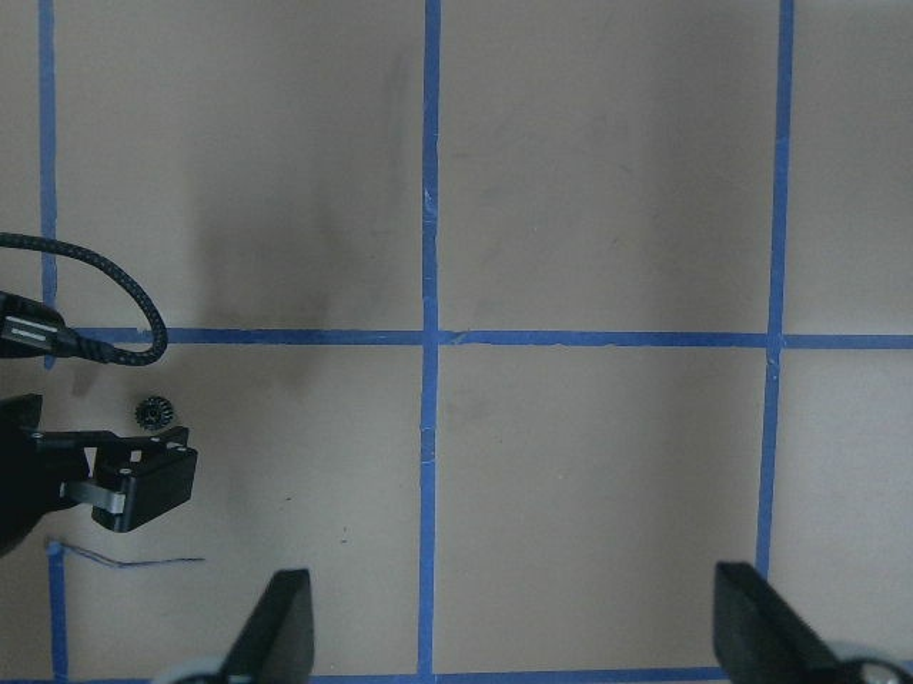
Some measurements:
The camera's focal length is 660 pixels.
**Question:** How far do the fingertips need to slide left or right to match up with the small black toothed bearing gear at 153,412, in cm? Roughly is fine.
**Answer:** left by 21

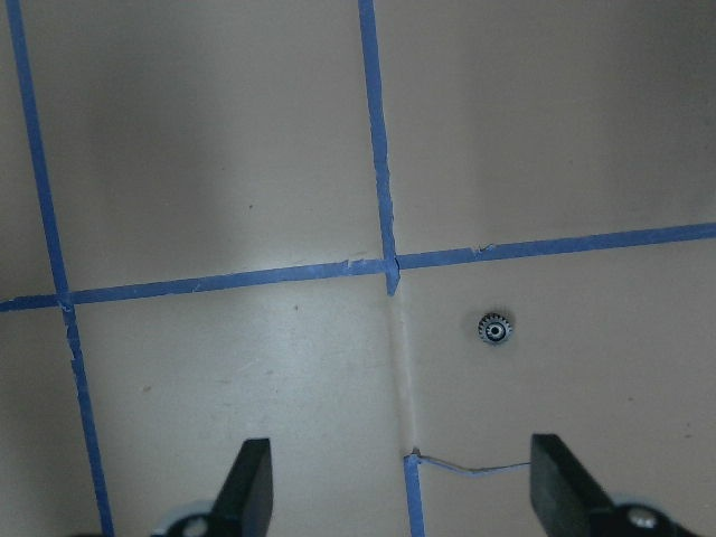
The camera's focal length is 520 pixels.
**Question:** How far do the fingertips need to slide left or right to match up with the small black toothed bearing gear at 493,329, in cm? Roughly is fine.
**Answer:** right by 8

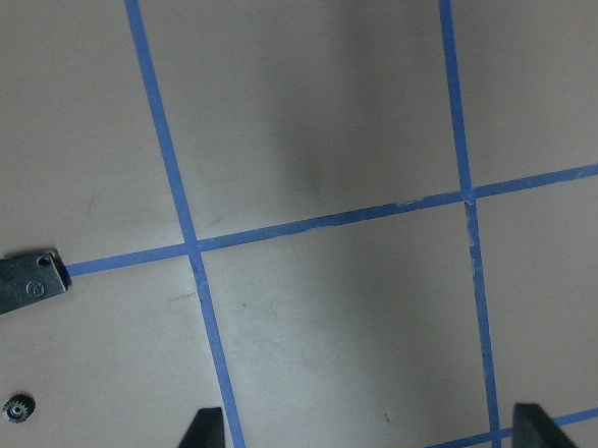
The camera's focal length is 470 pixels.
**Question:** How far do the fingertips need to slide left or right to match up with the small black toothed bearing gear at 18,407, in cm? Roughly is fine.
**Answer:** left by 28

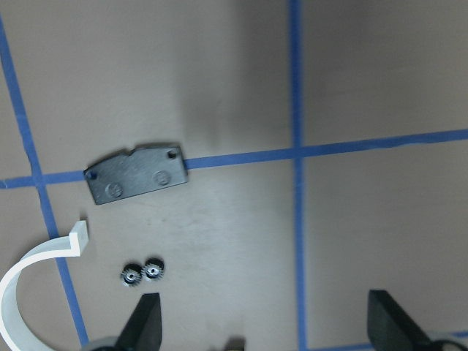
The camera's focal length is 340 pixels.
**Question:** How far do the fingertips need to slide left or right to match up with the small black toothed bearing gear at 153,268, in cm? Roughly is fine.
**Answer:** left by 10

